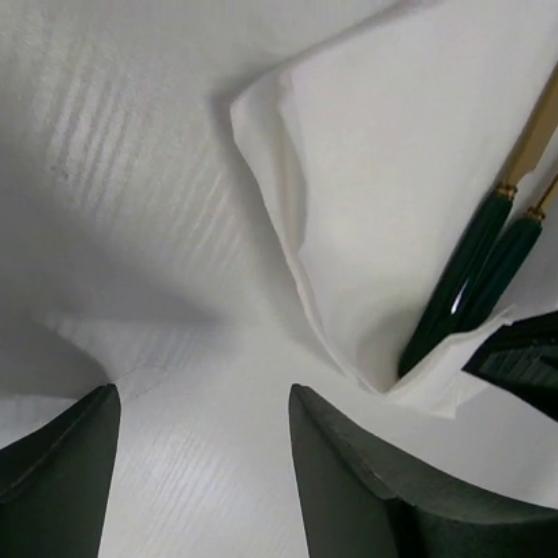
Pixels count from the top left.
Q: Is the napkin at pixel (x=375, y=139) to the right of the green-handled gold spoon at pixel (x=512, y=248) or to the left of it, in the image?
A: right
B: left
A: B
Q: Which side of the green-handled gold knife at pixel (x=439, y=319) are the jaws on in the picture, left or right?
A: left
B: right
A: A
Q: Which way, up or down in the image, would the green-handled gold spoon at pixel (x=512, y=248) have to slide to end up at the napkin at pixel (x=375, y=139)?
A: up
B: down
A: A
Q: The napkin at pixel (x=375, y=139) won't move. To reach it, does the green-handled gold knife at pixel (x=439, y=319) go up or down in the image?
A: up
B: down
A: A
